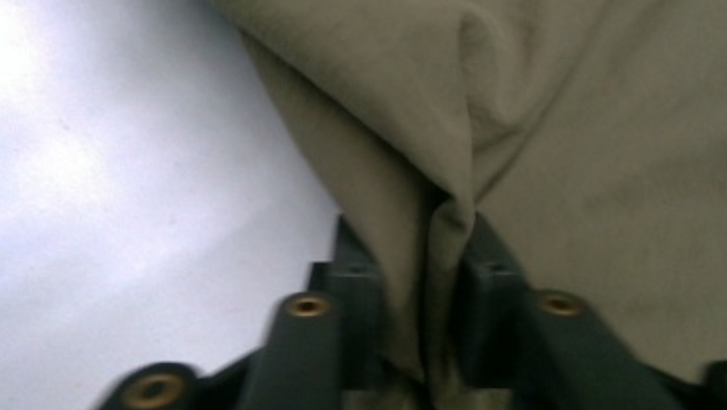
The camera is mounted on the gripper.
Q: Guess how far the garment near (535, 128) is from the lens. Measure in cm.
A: Approximately 12.9 cm.
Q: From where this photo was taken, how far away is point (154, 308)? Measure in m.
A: It's about 0.104 m away.
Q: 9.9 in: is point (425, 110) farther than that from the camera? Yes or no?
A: No.
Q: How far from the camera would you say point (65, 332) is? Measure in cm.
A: It's about 10.0 cm away.
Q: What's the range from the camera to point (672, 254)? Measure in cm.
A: Close to 13.7 cm.
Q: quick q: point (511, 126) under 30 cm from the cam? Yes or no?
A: Yes.
